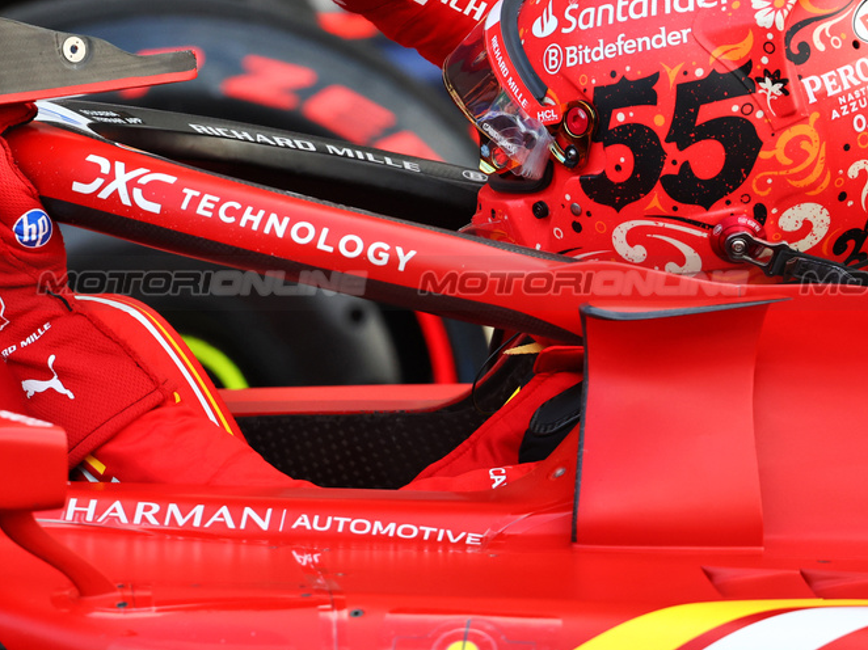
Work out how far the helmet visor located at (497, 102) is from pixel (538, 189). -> About 0.07 meters
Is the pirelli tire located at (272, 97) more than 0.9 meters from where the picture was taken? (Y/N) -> Y
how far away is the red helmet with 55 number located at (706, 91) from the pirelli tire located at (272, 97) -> About 0.66 meters
